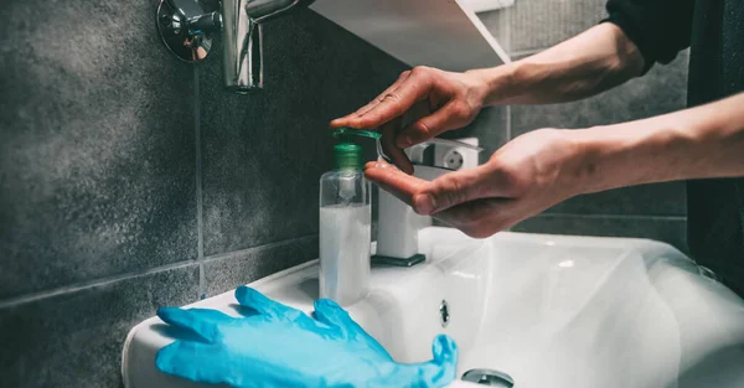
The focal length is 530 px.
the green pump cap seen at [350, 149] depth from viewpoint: 450 millimetres.
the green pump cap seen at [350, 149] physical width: 38 millimetres.
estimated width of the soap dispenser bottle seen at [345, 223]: 43 millimetres.
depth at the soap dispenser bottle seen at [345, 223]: 444 millimetres.
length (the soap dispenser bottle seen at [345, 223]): 147 millimetres.
